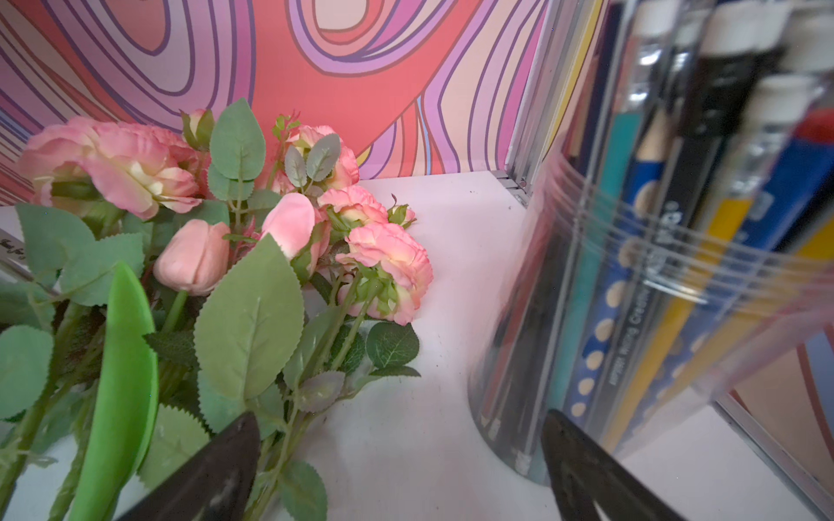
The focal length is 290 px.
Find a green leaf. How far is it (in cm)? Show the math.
Location: (302, 489)
Edges: (279, 490), (325, 490)
Apparent size = 325 - 279 = 46 px
Real size ~ 2.2 cm
Depth = focal length * real size / apparent size = 290 * 2.2 / 46 = 13.9 cm
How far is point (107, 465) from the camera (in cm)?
11.9
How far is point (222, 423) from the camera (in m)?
0.129
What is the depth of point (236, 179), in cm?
20.4
